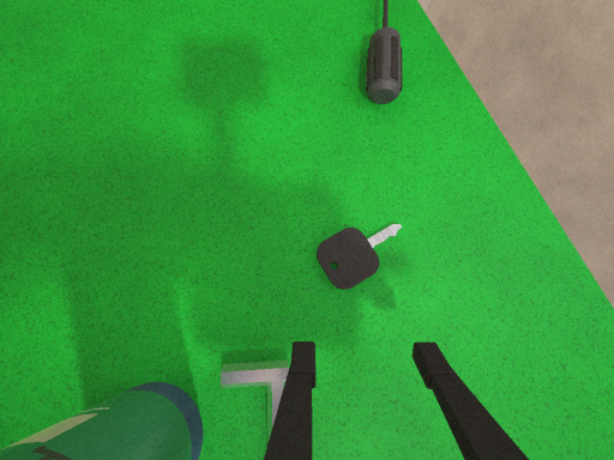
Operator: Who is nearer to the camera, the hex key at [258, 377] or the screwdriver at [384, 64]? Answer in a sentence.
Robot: Weighing the hex key at [258, 377] against the screwdriver at [384, 64] for camera distance, the nearer is the hex key.
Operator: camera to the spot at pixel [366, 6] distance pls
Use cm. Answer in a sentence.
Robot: Relative to the camera, the spot at pixel [366, 6] sits at a depth of 19.9 cm.
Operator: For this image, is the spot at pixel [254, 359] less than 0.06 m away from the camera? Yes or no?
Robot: no
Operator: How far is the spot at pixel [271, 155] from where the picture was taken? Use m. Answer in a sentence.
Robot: The distance from the camera to the spot at pixel [271, 155] is 0.164 m.
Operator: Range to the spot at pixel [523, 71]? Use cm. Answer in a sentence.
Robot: The camera sees the spot at pixel [523, 71] at a depth of 35.4 cm.
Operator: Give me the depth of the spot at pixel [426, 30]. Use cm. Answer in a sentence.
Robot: From where the picture was taken, the spot at pixel [426, 30] is about 19.6 cm away.
